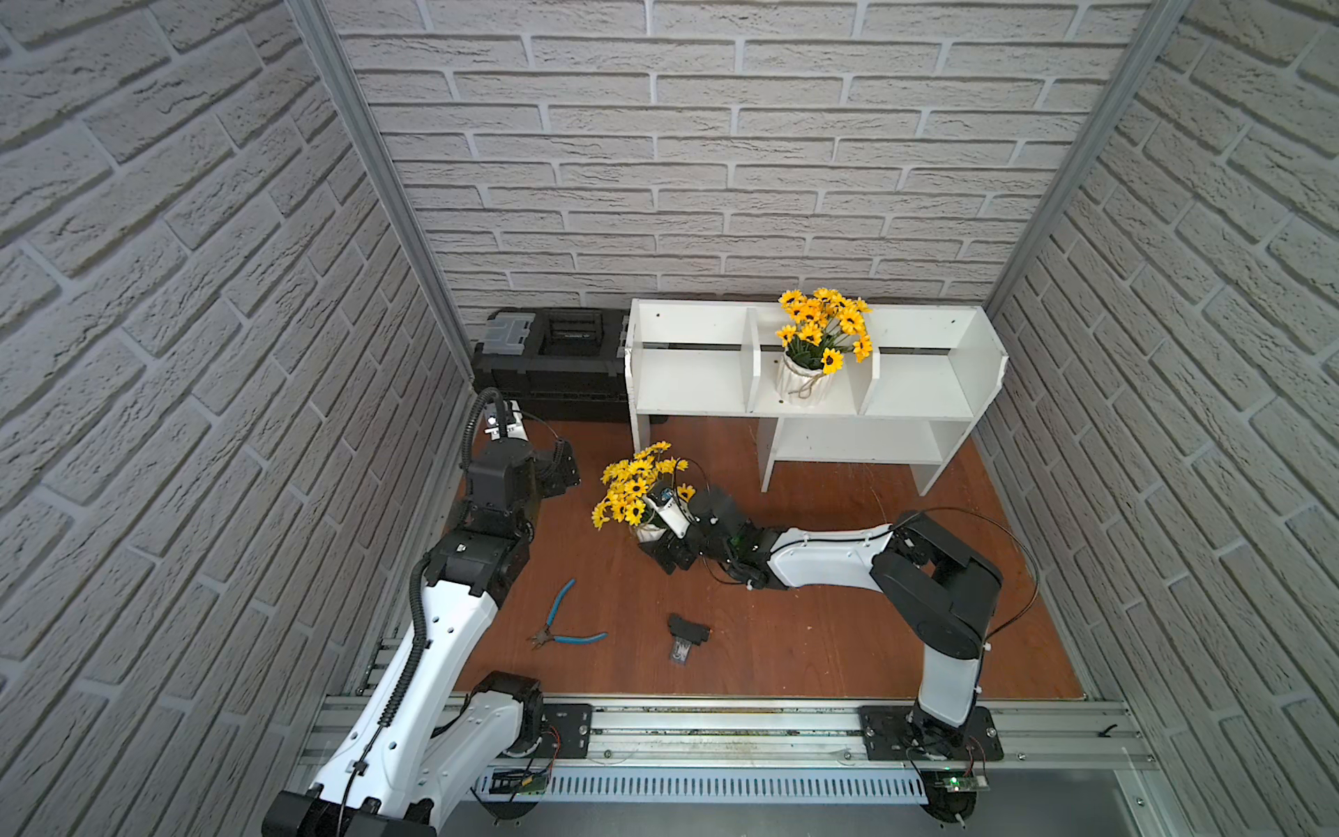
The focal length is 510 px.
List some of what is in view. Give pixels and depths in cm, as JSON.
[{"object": "aluminium base rail", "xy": [683, 734], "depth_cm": 76.8}, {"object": "black plastic toolbox", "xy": [542, 364], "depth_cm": 101.6}, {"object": "white ventilation grille", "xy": [715, 786], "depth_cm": 72.0}, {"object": "blue handled pliers", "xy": [546, 637], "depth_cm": 84.0}, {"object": "small black gadget", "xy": [685, 636], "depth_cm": 83.5}, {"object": "white wooden shelf unit", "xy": [928, 371], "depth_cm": 90.2}]
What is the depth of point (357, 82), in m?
0.786
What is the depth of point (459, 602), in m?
0.482
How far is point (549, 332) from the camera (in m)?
1.050
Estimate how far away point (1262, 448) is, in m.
0.591
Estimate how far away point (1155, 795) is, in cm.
73.2
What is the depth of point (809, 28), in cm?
73.4
